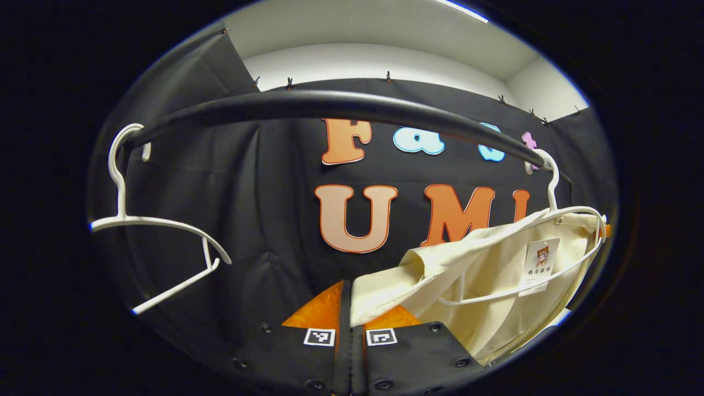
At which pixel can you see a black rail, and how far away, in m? (330,107), 0.08 m
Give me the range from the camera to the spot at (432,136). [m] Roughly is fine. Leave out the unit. 0.71
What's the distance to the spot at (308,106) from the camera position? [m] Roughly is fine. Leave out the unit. 0.07
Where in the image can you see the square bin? Not visible.
